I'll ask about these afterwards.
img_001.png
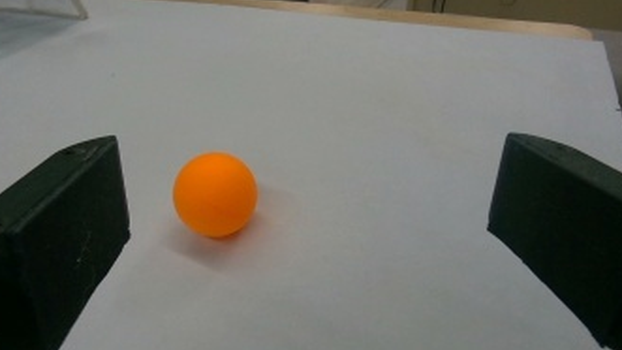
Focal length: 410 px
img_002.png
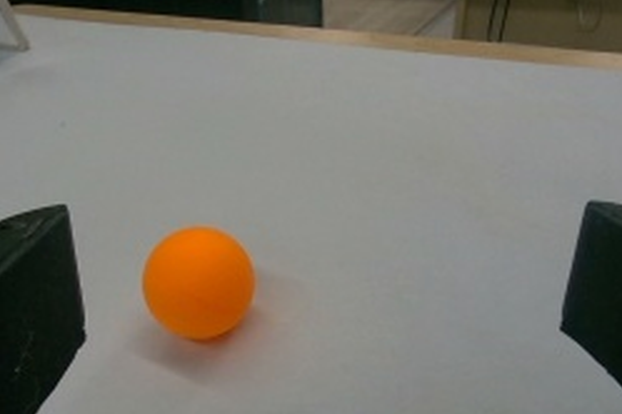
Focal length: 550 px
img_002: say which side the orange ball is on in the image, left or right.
left
